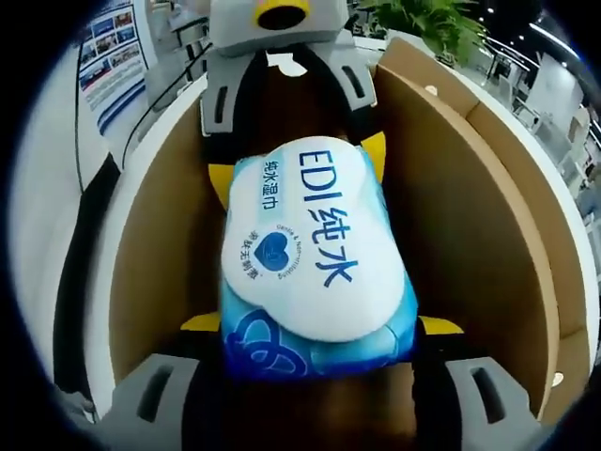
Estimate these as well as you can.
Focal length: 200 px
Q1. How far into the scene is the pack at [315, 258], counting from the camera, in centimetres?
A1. The camera is separated from the pack at [315, 258] by 7.5 cm.

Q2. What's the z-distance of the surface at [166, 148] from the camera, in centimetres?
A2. Looking through the camera, the surface at [166, 148] is about 7.8 cm away.

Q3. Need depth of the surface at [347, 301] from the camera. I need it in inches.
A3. The depth of the surface at [347, 301] is 2.6 in.

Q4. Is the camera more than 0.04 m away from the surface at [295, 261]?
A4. yes

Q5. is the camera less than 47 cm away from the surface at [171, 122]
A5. yes

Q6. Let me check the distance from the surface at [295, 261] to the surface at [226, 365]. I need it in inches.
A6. The distance from the surface at [295, 261] to the surface at [226, 365] is 2.2 in.

